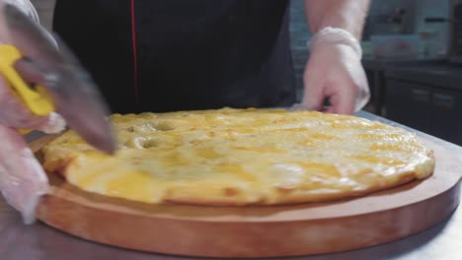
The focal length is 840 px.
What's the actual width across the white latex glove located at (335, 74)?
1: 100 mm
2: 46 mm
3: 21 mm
1
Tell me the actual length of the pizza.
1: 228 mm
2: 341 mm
2
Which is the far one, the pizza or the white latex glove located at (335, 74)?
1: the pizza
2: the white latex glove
2
